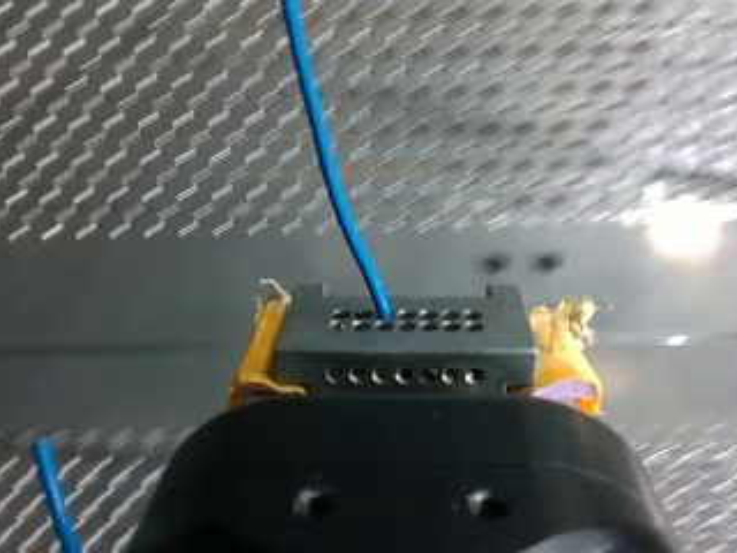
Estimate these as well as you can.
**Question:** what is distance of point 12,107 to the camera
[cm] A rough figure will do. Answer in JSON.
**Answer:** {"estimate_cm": 44}

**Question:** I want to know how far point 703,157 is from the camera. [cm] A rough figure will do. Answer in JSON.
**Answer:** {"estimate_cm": 40}

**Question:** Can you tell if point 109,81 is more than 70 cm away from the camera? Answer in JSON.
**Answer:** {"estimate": false}

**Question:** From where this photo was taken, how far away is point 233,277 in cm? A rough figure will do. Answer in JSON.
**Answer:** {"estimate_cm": 44}

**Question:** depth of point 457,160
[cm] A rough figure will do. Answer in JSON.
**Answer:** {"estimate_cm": 41}

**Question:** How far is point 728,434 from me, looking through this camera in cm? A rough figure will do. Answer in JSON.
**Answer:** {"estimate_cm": 42}

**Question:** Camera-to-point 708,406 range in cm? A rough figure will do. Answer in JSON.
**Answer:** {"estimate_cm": 42}

